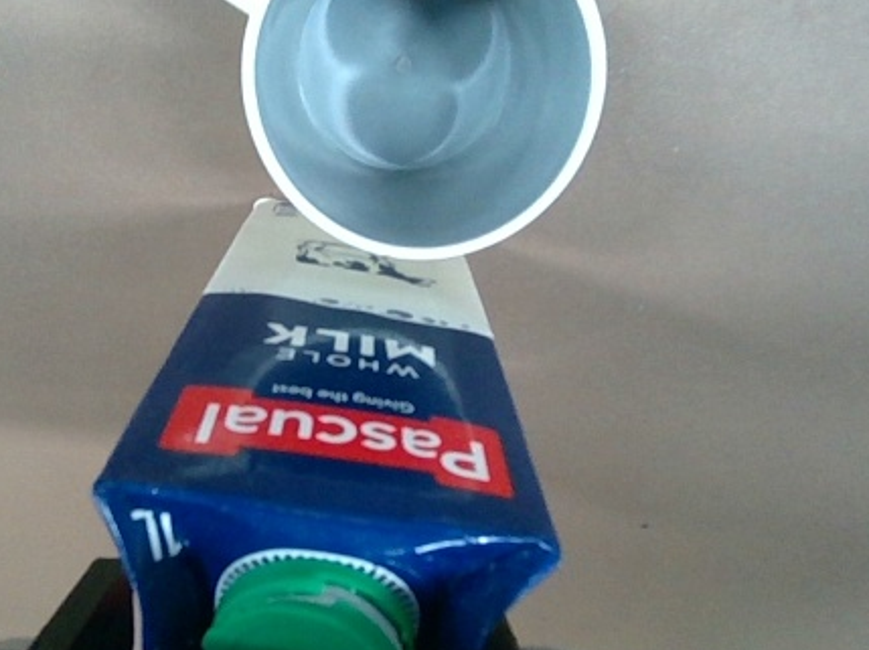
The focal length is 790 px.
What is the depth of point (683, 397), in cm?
30.8
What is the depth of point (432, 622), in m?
0.119
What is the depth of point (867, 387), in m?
0.304
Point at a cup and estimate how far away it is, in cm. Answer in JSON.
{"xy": [424, 55], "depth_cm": 26.4}
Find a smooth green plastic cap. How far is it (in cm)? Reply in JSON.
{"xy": [306, 644], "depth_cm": 11.0}
